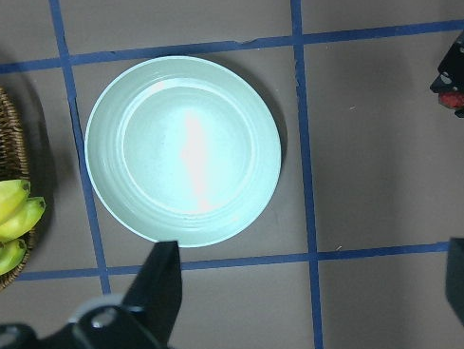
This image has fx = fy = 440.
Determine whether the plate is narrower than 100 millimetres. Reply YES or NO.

NO

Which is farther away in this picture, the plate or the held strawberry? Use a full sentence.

Depth comparison of the plate and the held strawberry: the farther is the plate.

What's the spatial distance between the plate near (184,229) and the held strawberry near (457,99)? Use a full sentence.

The distance from the plate to the held strawberry is 301 millimetres.

